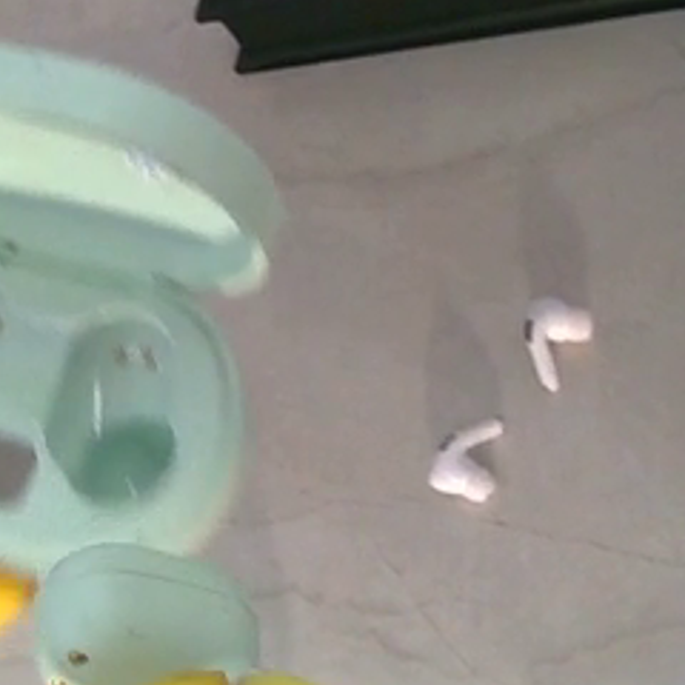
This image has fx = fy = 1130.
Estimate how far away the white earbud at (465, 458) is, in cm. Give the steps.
True span ~ 2.4 cm
Edges: (460, 496), (470, 428)
Span in the image = sqrt((470 - 460)**2 + (496 - 428)**2) = 69 px
Distance from the camera = focal length * true span / span in the image = 1130 * 2.4 / 69 = 39.3 cm
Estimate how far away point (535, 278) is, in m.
0.418
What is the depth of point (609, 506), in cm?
36.7
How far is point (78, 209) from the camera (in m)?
0.147
